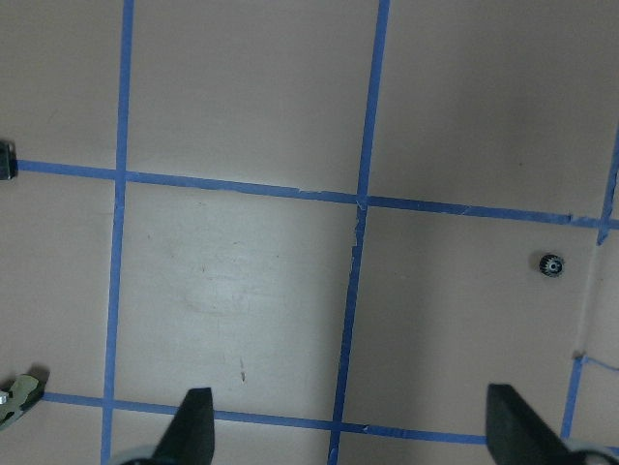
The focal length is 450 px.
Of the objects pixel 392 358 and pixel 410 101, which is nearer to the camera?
pixel 410 101

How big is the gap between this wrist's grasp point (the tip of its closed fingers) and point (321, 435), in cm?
35.1

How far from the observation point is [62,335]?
46.1 centimetres

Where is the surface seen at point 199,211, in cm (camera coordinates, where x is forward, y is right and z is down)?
(44.4, -11.3, -2.0)

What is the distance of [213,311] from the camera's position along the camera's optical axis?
0.457m

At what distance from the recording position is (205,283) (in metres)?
0.453

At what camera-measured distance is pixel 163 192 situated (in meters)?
0.441

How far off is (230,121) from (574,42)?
1.095 ft

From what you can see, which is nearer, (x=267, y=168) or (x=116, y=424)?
(x=267, y=168)

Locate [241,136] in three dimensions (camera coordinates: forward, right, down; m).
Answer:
(0.434, -0.070, -0.093)

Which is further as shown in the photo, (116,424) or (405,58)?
(116,424)

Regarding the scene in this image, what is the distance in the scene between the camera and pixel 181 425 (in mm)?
120

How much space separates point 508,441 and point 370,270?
1.056 ft

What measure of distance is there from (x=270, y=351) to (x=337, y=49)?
0.305m

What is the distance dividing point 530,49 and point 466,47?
0.060 m

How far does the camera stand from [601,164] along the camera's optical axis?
434 mm

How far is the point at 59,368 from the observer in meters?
0.466

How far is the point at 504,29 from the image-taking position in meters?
0.419

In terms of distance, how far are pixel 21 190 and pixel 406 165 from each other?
381mm

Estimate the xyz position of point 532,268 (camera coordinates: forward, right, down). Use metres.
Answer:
(0.449, 0.219, 0.037)

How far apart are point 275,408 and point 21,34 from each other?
44.4cm

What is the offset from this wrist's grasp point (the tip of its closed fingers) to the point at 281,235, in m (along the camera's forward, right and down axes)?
(0.286, -0.044, -0.054)

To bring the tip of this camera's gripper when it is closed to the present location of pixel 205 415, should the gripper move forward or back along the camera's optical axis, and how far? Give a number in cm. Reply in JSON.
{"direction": "back", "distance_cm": 2.5}

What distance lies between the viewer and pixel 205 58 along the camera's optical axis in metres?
0.425

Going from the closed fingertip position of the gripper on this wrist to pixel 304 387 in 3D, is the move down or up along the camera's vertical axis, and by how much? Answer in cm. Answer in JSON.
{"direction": "down", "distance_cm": 10.4}
